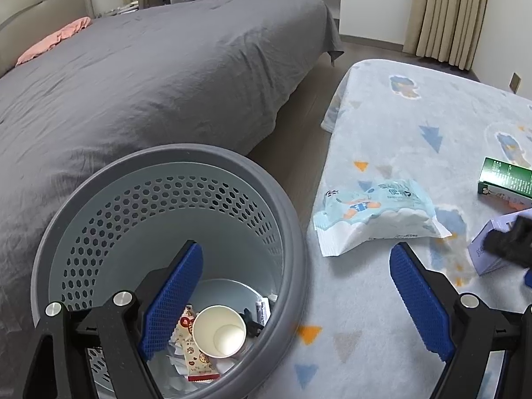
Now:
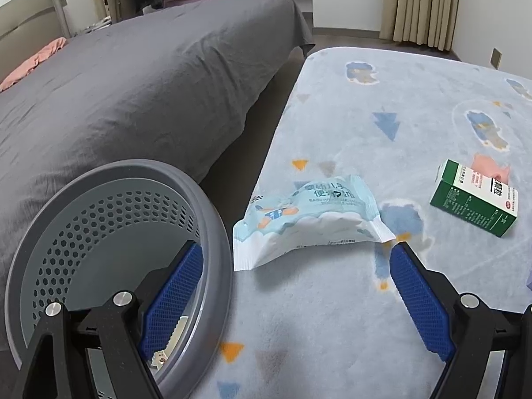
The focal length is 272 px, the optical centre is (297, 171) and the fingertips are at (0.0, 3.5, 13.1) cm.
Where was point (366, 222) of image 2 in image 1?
[430, 220]
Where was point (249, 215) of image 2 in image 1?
[330, 207]
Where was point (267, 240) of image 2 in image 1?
[355, 229]
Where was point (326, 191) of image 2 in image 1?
[398, 190]
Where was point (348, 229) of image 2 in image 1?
[416, 224]
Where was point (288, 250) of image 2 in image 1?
[363, 241]
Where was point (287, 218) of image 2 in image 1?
[373, 211]
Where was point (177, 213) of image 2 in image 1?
[233, 201]
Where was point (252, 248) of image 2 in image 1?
[338, 236]
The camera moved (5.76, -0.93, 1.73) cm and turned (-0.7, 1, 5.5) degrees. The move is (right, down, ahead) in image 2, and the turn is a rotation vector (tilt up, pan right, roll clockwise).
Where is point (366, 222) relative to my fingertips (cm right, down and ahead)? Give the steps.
Match in image 1: (430, 220)
Lens distortion: too large to triangulate
Depth ≈ 17.8 cm
Right of the camera ≈ 4.7 cm
Down from the camera ≈ 3.5 cm
From the fingertips = (right, down, depth) - fingertips = (4.7, 3.5, 17.8) - (0.0, 3.5, 13.1) = (4.7, 0.0, 4.7) cm
Would closing now pinch that exact spot? no
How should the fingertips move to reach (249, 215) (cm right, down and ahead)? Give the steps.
Match in image 1: (330, 207)
Lens distortion: small
With the camera's turn undone = (330, 207) rotated by (0.7, -1, -5.5) degrees = (328, 200)
Shift in x = 328 - 249 = 79 px
Pixels from centre = 328 - 297 = 31 px
Depth = (focal length × move right - pixels from centre × move ahead) / shift = (272 × 5.76 - 31 × 1.73) / 79 = (1566.72 - 53.63) / 79 = 1513.09 / 79 = 19.2 cm
Right of the camera = (x - centre x) × depth / focal length = (249 - 297) × 19.2 / 272 = -3.4 cm
Down from the camera = (y - centre y) × depth / focal length = (215 - 171) × 19.2 / 272 = 3.1 cm
From the fingertips = (right, down, depth) - fingertips = (-3.4, 3.1, 19.2) - (0.0, 3.5, 13.1) = (-3.4, -0.4, 6.1) cm
Would closing now pinch that exact spot? no
